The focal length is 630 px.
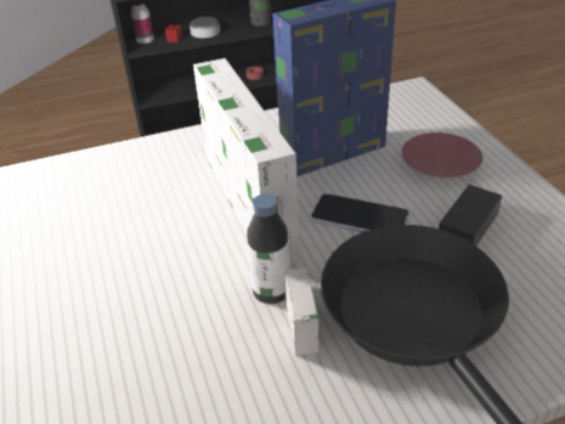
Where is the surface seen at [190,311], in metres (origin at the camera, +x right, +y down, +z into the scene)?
(-0.124, 0.134, 0.846)

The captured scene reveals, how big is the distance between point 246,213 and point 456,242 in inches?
12.02

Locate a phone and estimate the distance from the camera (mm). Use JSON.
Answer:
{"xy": [356, 213], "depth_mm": 979}

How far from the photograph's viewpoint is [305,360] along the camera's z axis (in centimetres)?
77.4

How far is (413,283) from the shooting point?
33.89 inches

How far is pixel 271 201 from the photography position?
769 millimetres

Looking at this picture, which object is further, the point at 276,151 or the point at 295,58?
the point at 295,58

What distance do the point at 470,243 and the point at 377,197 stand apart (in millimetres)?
205

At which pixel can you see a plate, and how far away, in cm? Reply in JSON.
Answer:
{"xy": [441, 154], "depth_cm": 110.1}

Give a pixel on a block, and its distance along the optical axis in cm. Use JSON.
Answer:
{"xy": [472, 214], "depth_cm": 92.0}

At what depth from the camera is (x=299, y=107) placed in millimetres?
993

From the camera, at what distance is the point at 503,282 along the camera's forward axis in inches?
31.46

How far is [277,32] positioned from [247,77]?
1.041m

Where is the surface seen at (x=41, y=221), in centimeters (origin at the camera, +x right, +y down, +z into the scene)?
(-38.4, 1.6, 101.0)

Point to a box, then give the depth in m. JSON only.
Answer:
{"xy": [246, 148], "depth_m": 0.816}

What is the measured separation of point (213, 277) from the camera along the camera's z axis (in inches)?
35.20

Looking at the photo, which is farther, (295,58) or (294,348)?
(295,58)

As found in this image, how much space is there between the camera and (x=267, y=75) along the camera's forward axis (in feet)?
6.492

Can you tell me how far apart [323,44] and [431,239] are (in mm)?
336

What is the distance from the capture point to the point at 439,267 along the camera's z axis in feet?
2.895
